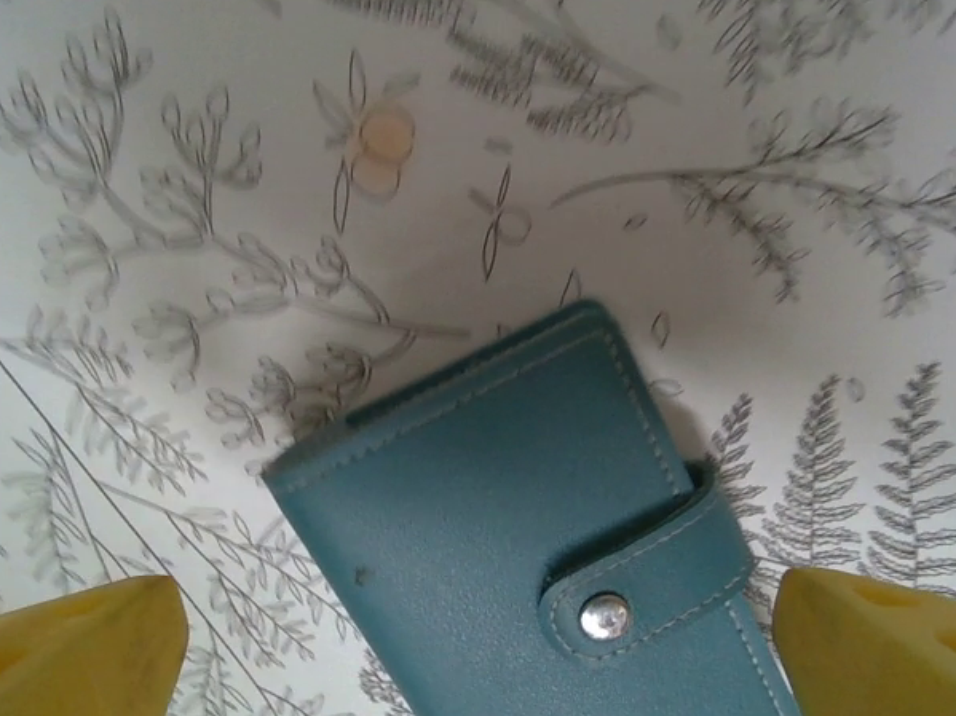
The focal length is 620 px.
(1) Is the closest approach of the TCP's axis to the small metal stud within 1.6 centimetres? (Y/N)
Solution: N
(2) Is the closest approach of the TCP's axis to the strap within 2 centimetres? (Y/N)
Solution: N
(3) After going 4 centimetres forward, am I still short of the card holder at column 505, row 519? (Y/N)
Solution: N
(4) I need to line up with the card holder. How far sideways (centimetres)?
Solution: right by 0.5 centimetres
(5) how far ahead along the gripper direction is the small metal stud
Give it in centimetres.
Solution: 1.5 centimetres
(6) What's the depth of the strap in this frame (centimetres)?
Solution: 11.5 centimetres
